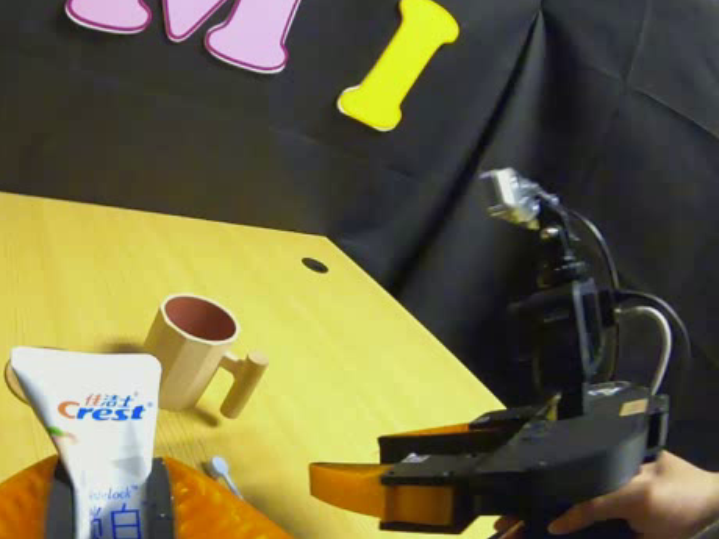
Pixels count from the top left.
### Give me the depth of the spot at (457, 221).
approx. 120.3 centimeters

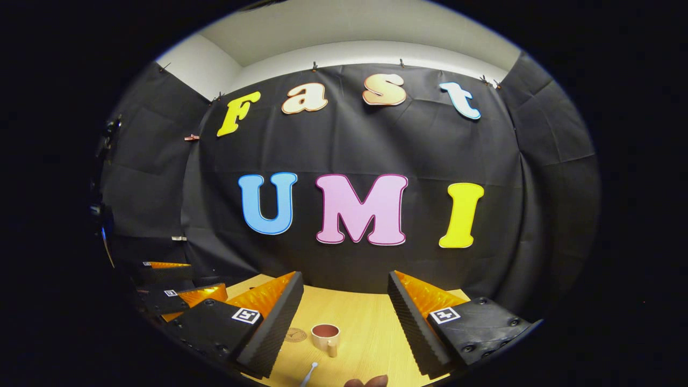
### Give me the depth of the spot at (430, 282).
approx. 61.0 centimeters

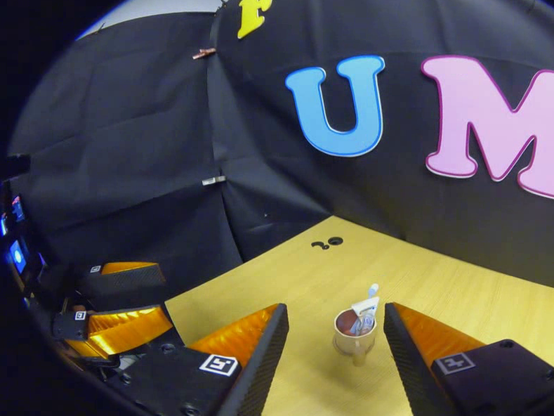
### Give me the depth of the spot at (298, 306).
approx. 52.8 centimeters

